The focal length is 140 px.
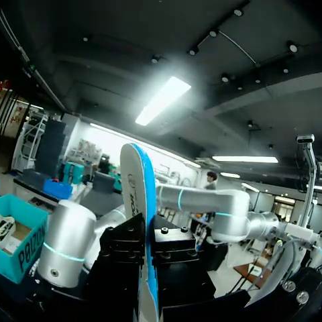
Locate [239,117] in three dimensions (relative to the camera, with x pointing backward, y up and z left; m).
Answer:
(-2.654, 0.939, -1.736)

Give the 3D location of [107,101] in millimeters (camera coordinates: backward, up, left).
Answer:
(-3581, 1710, 1499)

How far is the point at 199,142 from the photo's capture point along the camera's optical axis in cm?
452.3

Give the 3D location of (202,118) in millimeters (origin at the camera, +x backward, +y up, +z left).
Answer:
(-2867, 909, -897)

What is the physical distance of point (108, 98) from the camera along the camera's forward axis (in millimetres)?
3378

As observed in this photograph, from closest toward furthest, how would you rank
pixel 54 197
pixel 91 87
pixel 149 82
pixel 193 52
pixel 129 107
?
pixel 54 197, pixel 193 52, pixel 149 82, pixel 91 87, pixel 129 107

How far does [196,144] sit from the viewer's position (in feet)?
15.516

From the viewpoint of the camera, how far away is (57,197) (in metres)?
1.162

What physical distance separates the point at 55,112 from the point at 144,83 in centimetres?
335.4

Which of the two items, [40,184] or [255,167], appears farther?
[255,167]

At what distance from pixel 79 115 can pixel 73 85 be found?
1128mm

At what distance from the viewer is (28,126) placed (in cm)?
241.3

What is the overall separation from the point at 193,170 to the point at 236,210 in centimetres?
495.9

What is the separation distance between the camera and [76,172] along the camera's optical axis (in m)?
1.721

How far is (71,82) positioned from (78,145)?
2020mm

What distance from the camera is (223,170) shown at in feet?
17.223

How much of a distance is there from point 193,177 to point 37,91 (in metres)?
6.148

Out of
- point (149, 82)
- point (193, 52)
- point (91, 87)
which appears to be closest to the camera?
point (193, 52)

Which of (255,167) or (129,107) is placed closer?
(129,107)

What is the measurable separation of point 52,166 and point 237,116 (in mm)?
3418

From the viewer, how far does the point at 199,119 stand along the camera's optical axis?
2.937 meters

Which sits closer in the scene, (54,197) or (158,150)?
(54,197)

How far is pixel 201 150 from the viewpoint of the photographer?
199.75 inches
